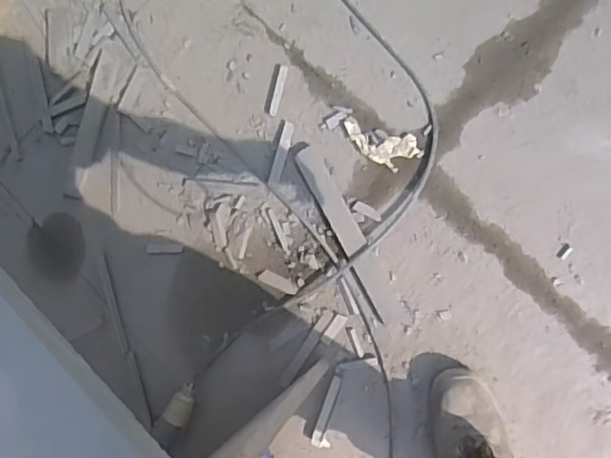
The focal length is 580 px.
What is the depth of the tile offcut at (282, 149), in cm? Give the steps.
Edges: (289, 122), (273, 185)
Real span ≈ 12.0 cm
Span in the image = √((289 - 273)² + (185 - 122)²) = 65 px
Distance from the camera = focal length × real span / span in the image = 580 × 12.0 / 65 = 107.1 cm
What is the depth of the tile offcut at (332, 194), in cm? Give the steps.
Edges: (302, 148), (356, 251)
Real span ≈ 21.0 cm
Span in the image = √((356 - 302)² + (251 - 148)²) = 116 px
Distance from the camera = focal length × real span / span in the image = 580 × 21.0 / 116 = 105.0 cm
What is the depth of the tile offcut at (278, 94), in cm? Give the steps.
Edges: (284, 65), (272, 116)
Real span ≈ 9.7 cm
Span in the image = √((284 - 272)² + (116 - 65)²) = 52 px
Distance from the camera = focal length × real span / span in the image = 580 × 9.7 / 52 = 108.2 cm
